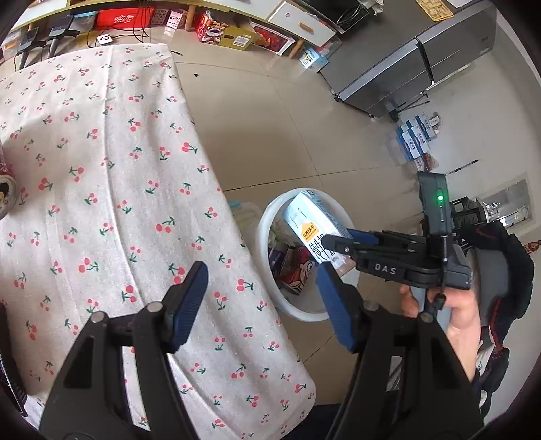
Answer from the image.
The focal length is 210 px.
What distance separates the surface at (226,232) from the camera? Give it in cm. 20.1
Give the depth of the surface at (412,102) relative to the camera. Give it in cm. 235.6
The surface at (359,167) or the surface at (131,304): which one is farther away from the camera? surface at (359,167)
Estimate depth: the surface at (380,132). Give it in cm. 174.7
